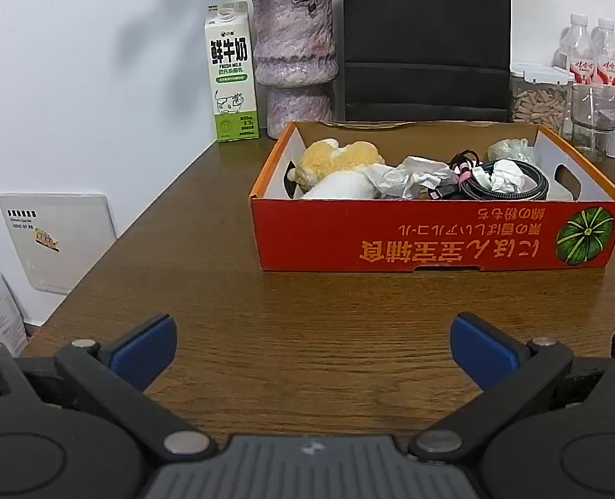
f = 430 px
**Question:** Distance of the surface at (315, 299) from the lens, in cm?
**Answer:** 34.5 centimetres

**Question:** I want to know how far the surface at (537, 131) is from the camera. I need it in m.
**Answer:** 0.490 metres

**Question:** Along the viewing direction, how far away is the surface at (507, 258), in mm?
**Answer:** 342 millimetres

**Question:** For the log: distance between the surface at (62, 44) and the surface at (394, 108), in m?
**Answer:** 0.726 metres

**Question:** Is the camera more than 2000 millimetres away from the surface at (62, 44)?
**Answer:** No

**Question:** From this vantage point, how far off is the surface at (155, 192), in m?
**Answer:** 0.917 metres

